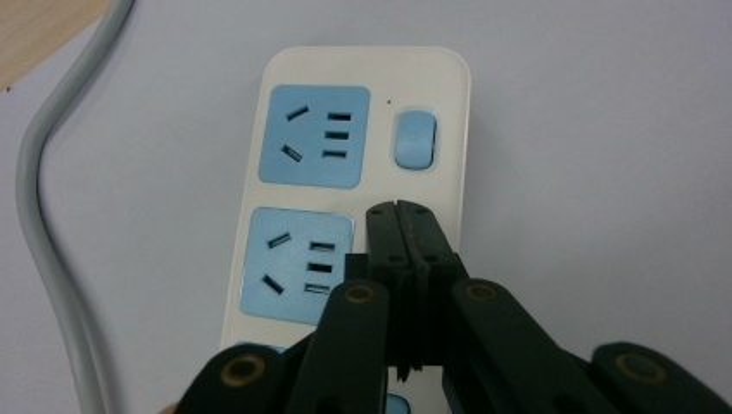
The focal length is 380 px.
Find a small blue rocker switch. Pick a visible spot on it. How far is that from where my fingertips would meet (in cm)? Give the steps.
Where the fingertips would meet: at (397, 232), depth: about 11.4 cm
Small blue rocker switch: at (415, 140), depth: about 11.3 cm
Ahead = object depth - fingertip depth = 11.3 - 11.4 = -0.1 cm
Right of the fingertips: about 0.5 cm
Down from the fingertips: about -2.8 cm
Straight-line distance = sqrt(ahead^2 + right^2 + down^2) = sqrt((-0.1)^2 + 0.5^2 + (-2.8)^2) = 2.8 cm
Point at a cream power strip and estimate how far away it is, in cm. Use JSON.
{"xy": [432, 78], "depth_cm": 11.6}
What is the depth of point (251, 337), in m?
0.113
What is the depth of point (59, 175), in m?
0.173
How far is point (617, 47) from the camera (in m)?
0.138
